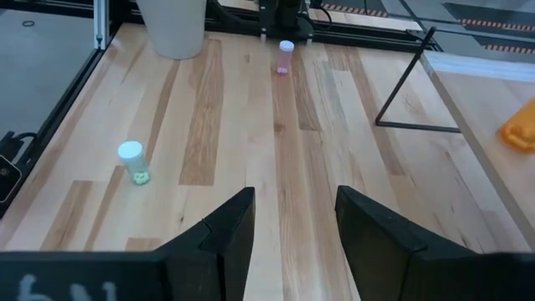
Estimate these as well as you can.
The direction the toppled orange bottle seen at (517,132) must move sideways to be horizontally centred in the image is left.
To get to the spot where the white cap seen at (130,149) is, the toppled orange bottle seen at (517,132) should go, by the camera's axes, 41.0 cm left, 1.7 cm down and 3.9 cm forward.
